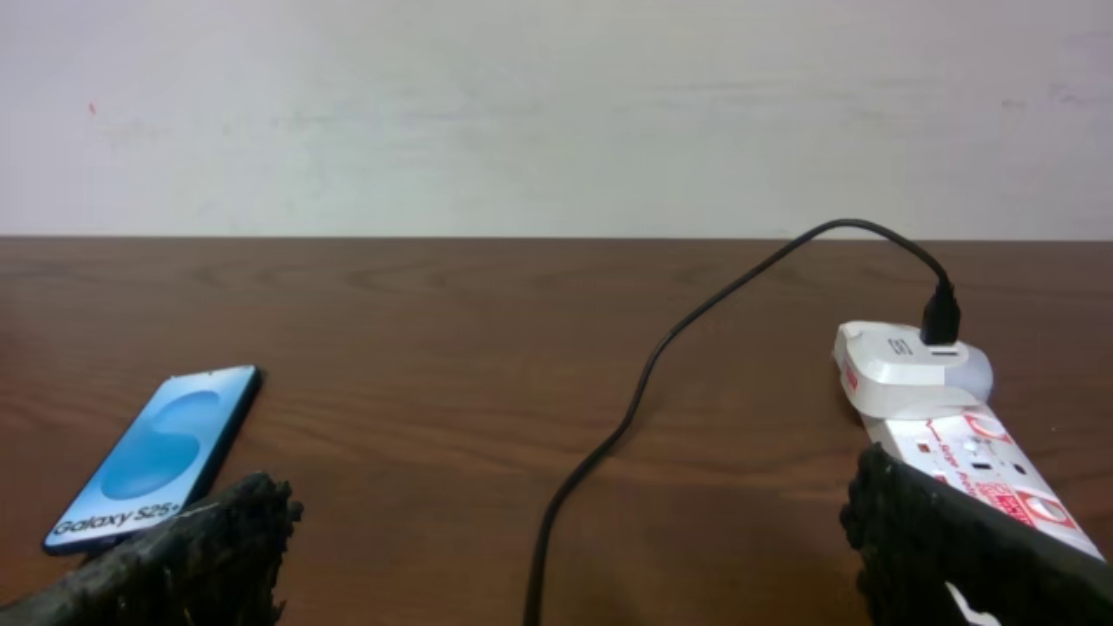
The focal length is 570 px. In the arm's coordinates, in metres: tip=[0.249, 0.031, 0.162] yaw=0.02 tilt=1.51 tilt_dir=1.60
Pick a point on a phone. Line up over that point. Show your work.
Phone: pixel (157, 472)
Where the gripper would land: below the picture
Gap right in the picture ≈ -0.252 m
Gap up in the picture ≈ 0.184 m
Picture right, in the arm's axes = (cos(yaw), sin(yaw)) = (cos(0.02), sin(0.02)) = (1.000, 0.020)
Picture up, in the arm's axes = (-sin(yaw), cos(yaw)) = (-0.020, 1.000)
Move = gap right × picture right + gap up × picture up = -0.252 × (1.000, 0.020) + 0.184 × (-0.020, 1.000) = (-0.256, 0.179) m
Goal = tip + move = (0.249, 0.031) + (-0.256, 0.179) = (-0.007, 0.210) m
Distance to move = √((-0.256)² + 0.179²) = 0.312 m
Lined up to begin with (within 0.02 m)? 0.312 ≥ 0.02, so no
